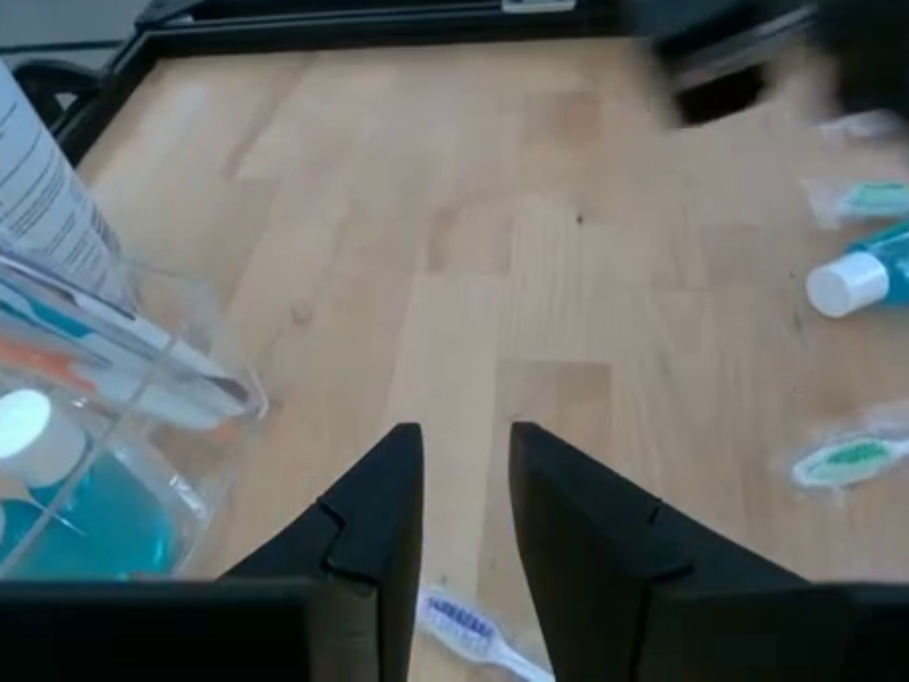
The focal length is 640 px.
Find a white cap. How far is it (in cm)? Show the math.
Pixel: (846, 285)
Endpoints: (838, 260), (857, 307)
Apparent size = sqrt((857 - 838)**2 + (307 - 260)**2) = 51 px
Actual size ~ 2.1 cm
Distance = focal length * actual size / apparent size = 640 * 2.1 / 51 = 26.4 cm
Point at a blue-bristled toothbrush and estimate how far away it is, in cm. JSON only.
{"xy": [465, 631], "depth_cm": 20.3}
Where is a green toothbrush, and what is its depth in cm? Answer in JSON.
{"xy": [852, 461], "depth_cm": 22.3}
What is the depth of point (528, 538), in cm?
9.3
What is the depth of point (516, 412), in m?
0.27
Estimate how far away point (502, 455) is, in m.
0.26
